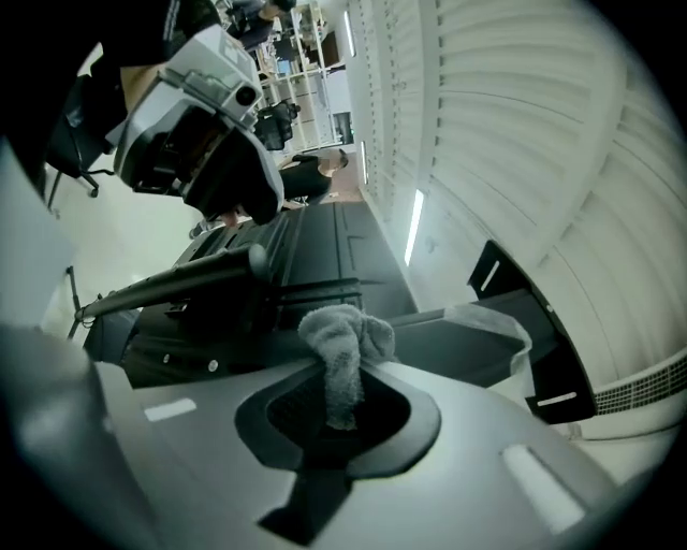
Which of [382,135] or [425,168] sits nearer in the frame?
[425,168]

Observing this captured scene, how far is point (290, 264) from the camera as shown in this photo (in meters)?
0.347

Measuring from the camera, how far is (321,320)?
0.358 ft

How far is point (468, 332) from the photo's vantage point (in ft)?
0.367

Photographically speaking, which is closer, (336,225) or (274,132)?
(336,225)

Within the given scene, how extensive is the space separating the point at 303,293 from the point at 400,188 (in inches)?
138.34

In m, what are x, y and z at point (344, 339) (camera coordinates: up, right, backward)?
(-0.041, 0.000, -0.099)

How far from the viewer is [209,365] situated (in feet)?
0.423

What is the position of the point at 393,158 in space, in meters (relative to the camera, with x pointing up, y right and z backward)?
(2.507, 1.055, -2.976)

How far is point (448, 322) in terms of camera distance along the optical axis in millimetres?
122

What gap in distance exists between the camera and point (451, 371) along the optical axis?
0.314ft

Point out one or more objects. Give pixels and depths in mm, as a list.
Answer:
- cloth (344,335): 101 mm

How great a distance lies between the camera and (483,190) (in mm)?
1114

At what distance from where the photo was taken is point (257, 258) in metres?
0.175

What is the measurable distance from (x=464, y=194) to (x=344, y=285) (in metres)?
1.909

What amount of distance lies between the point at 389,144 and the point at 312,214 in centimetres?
350.4

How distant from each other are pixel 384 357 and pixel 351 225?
1.348ft

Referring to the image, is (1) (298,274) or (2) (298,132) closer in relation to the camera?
(1) (298,274)
